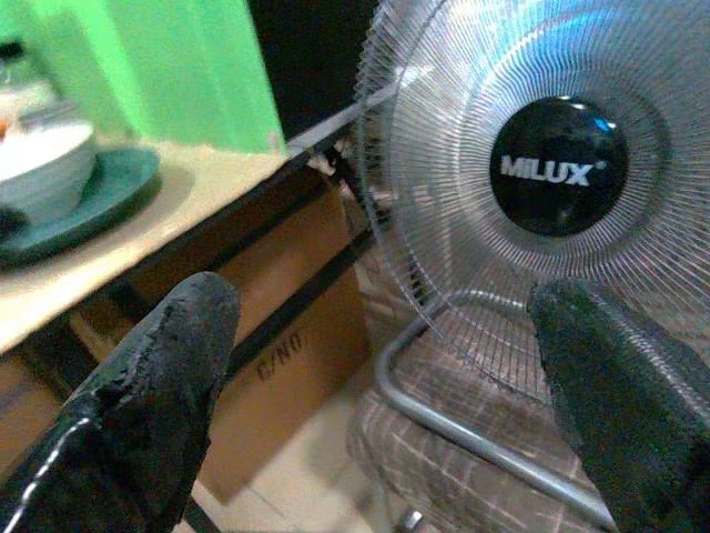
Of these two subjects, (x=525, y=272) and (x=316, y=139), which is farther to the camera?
(x=316, y=139)

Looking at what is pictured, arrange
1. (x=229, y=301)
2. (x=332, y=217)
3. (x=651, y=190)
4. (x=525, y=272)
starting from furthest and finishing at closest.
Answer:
1. (x=332, y=217)
2. (x=525, y=272)
3. (x=651, y=190)
4. (x=229, y=301)

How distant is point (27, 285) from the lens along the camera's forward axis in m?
0.352

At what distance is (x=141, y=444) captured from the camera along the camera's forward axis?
6.3 centimetres

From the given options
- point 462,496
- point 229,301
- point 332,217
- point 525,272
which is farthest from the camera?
point 332,217

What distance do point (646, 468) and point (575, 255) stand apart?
243 millimetres

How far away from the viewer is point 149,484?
0.065 meters

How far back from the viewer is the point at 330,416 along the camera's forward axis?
0.960 meters

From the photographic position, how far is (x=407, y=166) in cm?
37.3

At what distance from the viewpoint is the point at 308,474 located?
0.882 metres

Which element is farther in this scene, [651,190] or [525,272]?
[525,272]

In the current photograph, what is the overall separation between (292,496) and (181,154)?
662 mm

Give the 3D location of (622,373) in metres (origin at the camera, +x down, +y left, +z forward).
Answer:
(0.017, -0.041, 0.069)

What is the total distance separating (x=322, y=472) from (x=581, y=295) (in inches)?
35.35

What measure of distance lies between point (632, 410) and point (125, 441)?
2.88 inches

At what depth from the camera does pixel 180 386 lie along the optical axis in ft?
0.234

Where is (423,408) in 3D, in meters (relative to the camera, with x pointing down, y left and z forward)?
(0.154, -0.073, 0.478)

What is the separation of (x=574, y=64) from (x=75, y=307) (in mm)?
368

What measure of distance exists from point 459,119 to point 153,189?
31.1cm

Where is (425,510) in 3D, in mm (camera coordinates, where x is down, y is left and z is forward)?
(253, -72, 461)

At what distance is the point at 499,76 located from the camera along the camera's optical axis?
11.49 inches

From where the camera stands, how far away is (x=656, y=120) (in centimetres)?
24.0

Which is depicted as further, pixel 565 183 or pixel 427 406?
pixel 427 406
